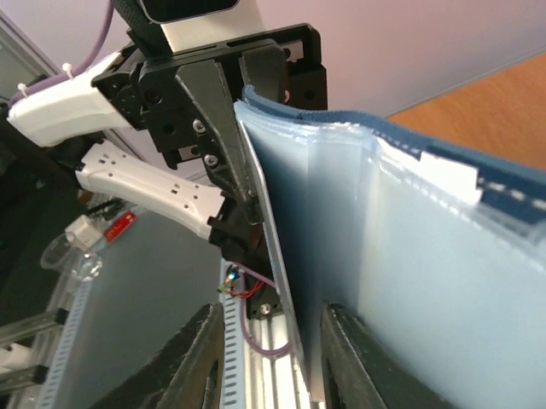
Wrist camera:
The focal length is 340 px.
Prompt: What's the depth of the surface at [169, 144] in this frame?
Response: 19.1 cm

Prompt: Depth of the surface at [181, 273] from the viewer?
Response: 63.9 cm

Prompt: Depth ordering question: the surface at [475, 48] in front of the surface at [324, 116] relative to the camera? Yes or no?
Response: no

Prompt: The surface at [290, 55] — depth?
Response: 17.4 cm

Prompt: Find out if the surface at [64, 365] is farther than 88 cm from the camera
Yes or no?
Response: no

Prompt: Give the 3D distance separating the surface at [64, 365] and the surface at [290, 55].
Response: 71.2 cm

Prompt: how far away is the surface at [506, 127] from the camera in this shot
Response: 52.6 cm

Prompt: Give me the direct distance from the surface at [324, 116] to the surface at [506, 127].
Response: 58.5 cm

